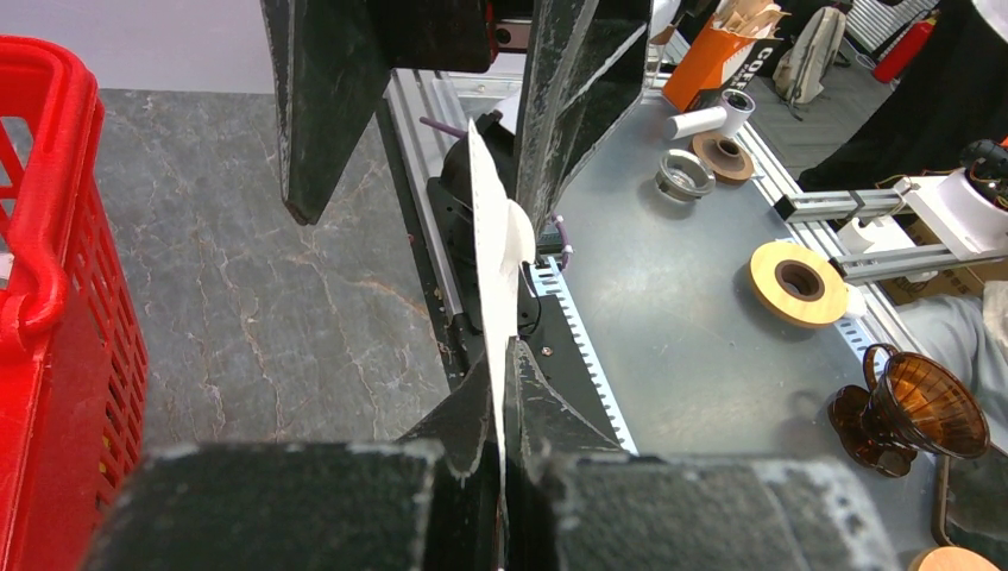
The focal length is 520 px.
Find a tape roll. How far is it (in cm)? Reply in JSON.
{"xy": [799, 286], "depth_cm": 62.4}
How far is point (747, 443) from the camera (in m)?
0.49
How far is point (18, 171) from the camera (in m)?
0.26
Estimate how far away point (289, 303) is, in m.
0.45
